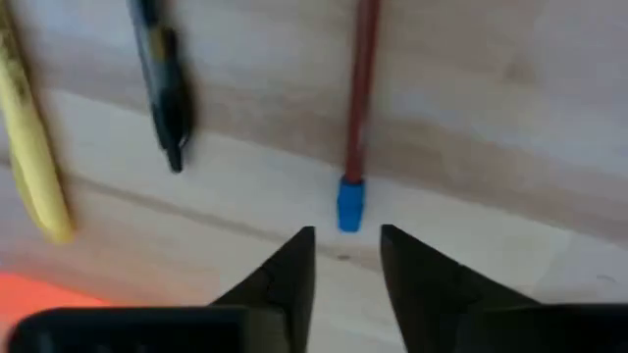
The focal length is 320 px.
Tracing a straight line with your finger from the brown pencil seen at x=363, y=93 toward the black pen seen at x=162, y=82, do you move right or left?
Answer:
left
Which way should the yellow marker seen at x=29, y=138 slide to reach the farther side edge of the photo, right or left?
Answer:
right
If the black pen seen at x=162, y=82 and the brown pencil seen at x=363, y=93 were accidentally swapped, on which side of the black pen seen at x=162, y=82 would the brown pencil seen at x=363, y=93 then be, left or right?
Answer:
left
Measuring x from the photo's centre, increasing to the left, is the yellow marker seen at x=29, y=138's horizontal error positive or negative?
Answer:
positive
